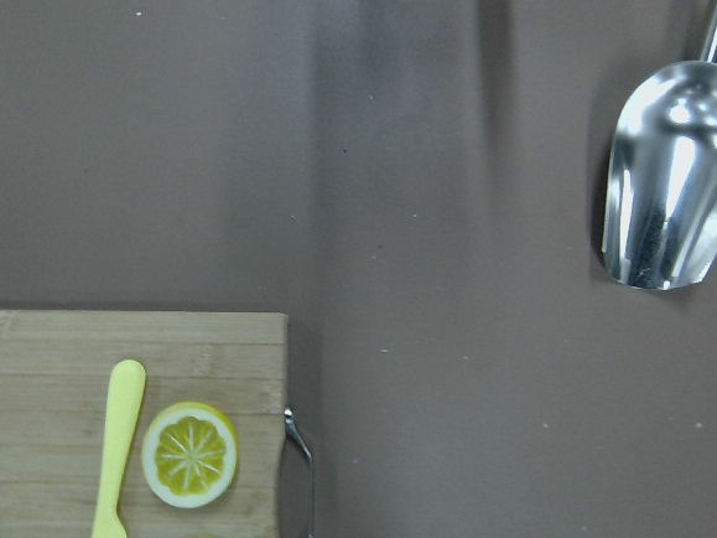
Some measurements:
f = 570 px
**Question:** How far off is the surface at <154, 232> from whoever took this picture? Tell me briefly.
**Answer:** Roughly 40.5 centimeters.

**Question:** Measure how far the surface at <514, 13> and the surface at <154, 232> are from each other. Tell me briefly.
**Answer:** Estimated: 30.5 centimeters.

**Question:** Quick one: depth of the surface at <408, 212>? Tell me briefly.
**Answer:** The surface at <408, 212> sits about 40.3 centimeters away.

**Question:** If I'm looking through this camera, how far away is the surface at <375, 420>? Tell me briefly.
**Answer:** Looks like 38.6 centimeters.

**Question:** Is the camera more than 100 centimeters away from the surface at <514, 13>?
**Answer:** No

